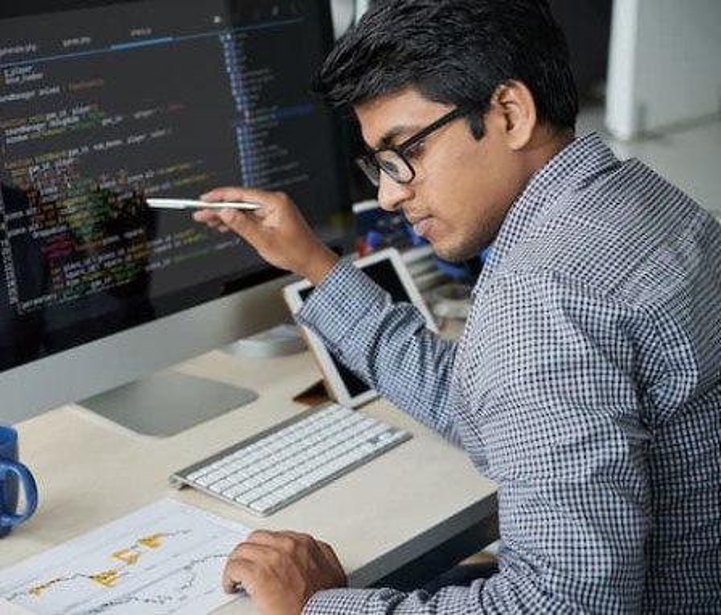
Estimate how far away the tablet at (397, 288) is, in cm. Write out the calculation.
Opposite edges: (302, 279), (361, 406)
Physical size ≈ 18.7 cm
Apparent size = √((361 - 302)² + (406 - 279)²) = 140 px
Focal length ≈ 1220 px
Depth = focal length · physical size / apparent size = 1220 · 18.7 / 140 = 163.0 cm
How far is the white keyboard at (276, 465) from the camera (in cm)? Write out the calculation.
Opposite edges: (171, 482), (410, 435)
Physical size ≈ 29.1 cm
Apparent size = √((410 - 171)² + (482 - 435)²) = 244 px
Depth = focal length · physical size / apparent size = 1220 · 29.1 / 244 = 145.5 cm
